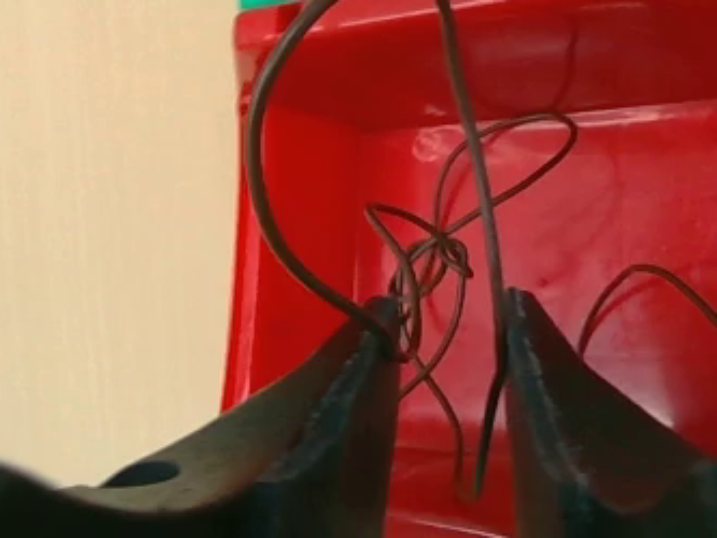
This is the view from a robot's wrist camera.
Which is nearest the camera out of the surface at (444, 394) and the surface at (93, 26)?
Answer:
The surface at (444, 394) is the nearer one.
Checking: how far is the surface at (67, 356) from my camera right now, in mm?
Answer:
Looks like 343 millimetres.
How far does the surface at (715, 455) lie from the point of view of this shot, in mm?
Answer:
That's 207 millimetres.
What's the distance from my viewpoint to the surface at (156, 384), in mm?
Answer:
Close to 316 millimetres.
I need the actual distance from the surface at (444, 394) to the surface at (715, 455), not the on-screen one. [mm]
Answer:
~78 millimetres
Let me know the depth of the surface at (668, 24). [mm]
Answer:
It's 169 millimetres away.
So how far away from us is the surface at (591, 69) in this picture, in mm?
Answer:
198 millimetres, roughly.
